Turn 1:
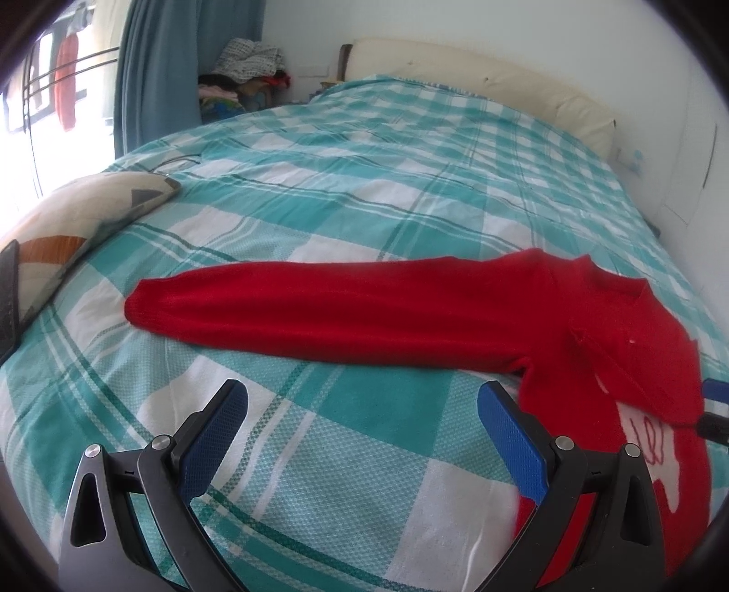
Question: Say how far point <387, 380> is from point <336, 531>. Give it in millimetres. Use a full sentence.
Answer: A string stretched from point <387, 380> to point <336, 531> would measure 102 mm.

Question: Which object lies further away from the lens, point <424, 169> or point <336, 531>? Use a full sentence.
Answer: Out of point <424, 169> and point <336, 531>, the one further from the camera is point <424, 169>.

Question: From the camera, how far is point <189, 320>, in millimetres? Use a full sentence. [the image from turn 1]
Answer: Point <189, 320> lies at roughly 196 mm from the camera.

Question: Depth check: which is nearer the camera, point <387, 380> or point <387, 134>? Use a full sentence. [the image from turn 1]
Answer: In the comparison between point <387, 380> and point <387, 134>, the closer to the camera is point <387, 380>.

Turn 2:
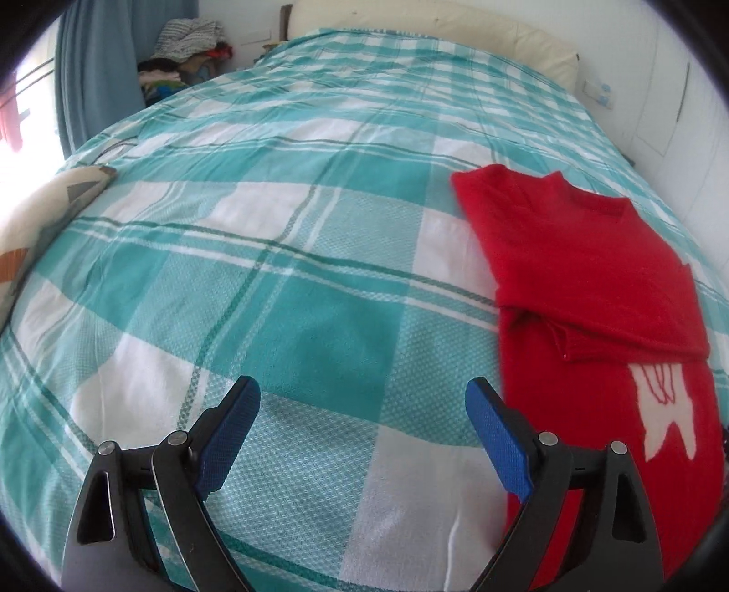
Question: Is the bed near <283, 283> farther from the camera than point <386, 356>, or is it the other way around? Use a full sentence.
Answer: Of the two, the bed near <283, 283> and point <386, 356>, the farther is the bed near <283, 283>.

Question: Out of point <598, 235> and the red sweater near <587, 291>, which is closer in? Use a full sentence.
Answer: Comparing point <598, 235> and the red sweater near <587, 291>, the smaller distance from the camera belongs to the red sweater near <587, 291>.

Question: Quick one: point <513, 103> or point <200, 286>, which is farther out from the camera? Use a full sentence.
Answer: Checking point <200, 286> against point <513, 103>, the farther from the camera turns out to be point <513, 103>.

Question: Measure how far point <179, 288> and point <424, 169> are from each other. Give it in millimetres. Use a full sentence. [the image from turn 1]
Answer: The straight-line distance between point <179, 288> and point <424, 169> is 461 mm.

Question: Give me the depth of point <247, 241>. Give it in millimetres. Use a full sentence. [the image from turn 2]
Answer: From where the picture was taken, point <247, 241> is about 186 mm away.

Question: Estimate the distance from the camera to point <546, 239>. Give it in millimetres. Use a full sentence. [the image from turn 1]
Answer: The photo places point <546, 239> at a depth of 346 mm.

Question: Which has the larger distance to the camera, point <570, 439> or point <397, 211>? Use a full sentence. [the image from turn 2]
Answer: Between point <570, 439> and point <397, 211>, the greater distance from the camera belongs to point <397, 211>.

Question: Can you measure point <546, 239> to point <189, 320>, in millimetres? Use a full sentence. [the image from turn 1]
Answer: As the crow flies, point <546, 239> to point <189, 320> is 453 mm.

